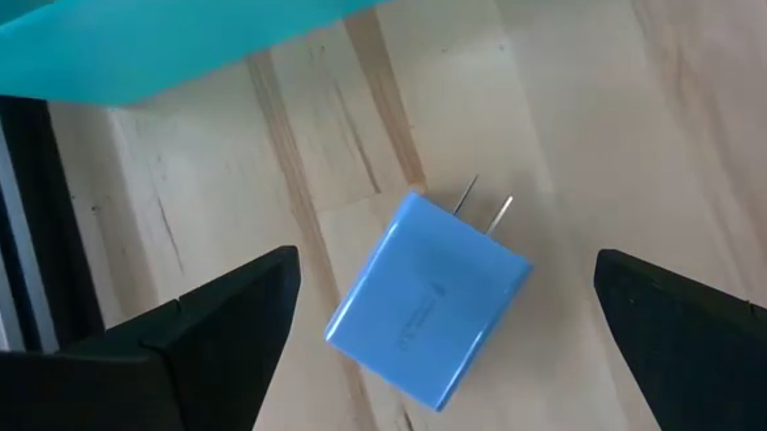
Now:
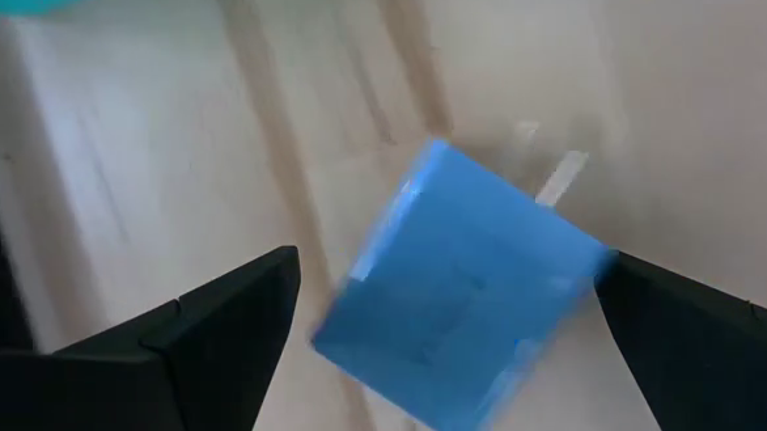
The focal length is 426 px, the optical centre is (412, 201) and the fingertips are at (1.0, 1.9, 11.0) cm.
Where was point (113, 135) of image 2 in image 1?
[175, 189]
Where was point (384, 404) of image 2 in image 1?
[374, 377]
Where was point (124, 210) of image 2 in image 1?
[182, 246]
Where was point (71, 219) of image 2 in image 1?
[141, 253]
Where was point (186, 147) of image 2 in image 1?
[230, 198]
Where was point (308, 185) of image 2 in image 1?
[319, 225]
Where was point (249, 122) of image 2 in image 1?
[276, 179]
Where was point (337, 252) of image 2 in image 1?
[342, 275]
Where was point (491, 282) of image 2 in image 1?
[449, 290]
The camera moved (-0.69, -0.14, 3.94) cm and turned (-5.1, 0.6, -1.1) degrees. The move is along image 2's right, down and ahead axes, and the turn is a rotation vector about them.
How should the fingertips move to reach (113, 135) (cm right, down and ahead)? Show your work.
In image 1: (175, 189)
Lens distortion: small
Without the rotation = (175, 189) rotated by (5.1, -0.6, 1.1) degrees = (168, 146)
Shift in x = 168 - 113 = 55 px
Pixels from centre = 168 - 412 = -244 px
Depth = (focal length × move right - pixels from centre × move ahead) / shift = (426 × (-0.69) - (-244) × 3.94) / 55 = (-293.94 - (-961.36)) / 55 = 667.42 / 55 = 12.1 cm
Right of the camera = (x - centre x) × depth / focal length = (113 - 412) × 12.1 / 426 = -8.5 cm
Down from the camera = (y - centre y) × depth / focal length = (135 - 201) × 12.1 / 426 = -1.9 cm
Offset = (right, down, depth) - fingertips = (-8.5, -1.9, 12.1) - (1.0, 1.9, 11.0) = (-9.5, -3.8, 1.1) cm
Would the fingertips close on that exact spot? no
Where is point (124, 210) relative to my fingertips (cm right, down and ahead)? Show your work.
In image 1: (182, 246)
Lens distortion: small
Without the rotation = (182, 246) rotated by (5.1, -0.6, 1.1) degrees = (177, 204)
Shift in x = 177 - 124 = 53 px
Pixels from centre = 177 - 412 = -235 px
Depth = (focal length × move right - pixels from centre × move ahead) / shift = (426 × (-0.69) - (-235) × 3.94) / 53 = (-293.94 - (-925.9)) / 53 = 631.96 / 53 = 11.9 cm
Right of the camera = (x - centre x) × depth / focal length = (124 - 412) × 11.9 / 426 = -8.0 cm
Down from the camera = (y - centre y) × depth / focal length = (210 - 201) × 11.9 / 426 = 0.3 cm
Offset = (right, down, depth) - fingertips = (-8.0, 0.3, 11.9) - (1.0, 1.9, 11.0) = (-9.0, -1.6, 0.9) cm
Would the fingertips close on that exact spot? no
